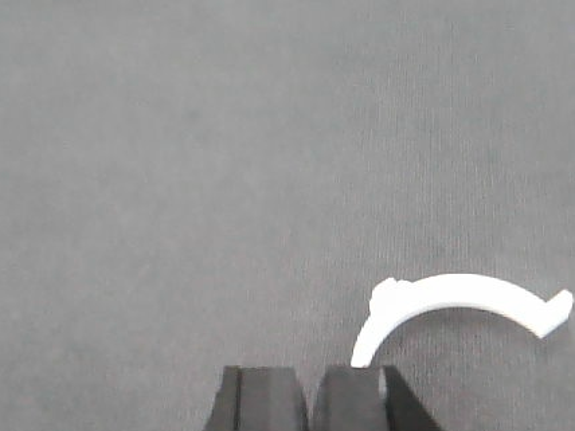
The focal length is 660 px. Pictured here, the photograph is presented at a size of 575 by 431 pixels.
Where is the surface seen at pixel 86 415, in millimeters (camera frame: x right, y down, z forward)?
(-116, 116, 388)

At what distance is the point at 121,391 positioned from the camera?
15.54 inches

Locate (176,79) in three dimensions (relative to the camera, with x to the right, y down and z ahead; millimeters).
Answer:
(-95, -116, 579)

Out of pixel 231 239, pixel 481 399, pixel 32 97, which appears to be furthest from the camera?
pixel 32 97

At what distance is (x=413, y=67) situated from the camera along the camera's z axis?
1.776 ft

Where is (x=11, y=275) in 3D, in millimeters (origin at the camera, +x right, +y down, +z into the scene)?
(-189, 42, 464)

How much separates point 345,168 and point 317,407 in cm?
38.6

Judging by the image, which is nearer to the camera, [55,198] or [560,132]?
[560,132]

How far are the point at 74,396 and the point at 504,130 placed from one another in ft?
1.115

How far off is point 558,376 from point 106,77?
44.0cm

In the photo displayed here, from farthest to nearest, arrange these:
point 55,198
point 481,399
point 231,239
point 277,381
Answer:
point 55,198 → point 231,239 → point 481,399 → point 277,381

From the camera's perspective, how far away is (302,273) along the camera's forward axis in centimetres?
43.0

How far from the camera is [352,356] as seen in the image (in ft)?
1.266

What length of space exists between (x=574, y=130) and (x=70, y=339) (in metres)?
0.369

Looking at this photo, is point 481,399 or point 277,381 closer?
point 277,381

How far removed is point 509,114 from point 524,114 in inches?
0.41

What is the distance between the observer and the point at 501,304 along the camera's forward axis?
384 millimetres

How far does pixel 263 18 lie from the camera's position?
0.619m

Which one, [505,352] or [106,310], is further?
[106,310]

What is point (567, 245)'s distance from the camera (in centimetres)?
41.0

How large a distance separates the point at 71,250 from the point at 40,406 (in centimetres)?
11.6

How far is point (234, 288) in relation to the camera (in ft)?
1.412

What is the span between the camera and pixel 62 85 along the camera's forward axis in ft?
1.956
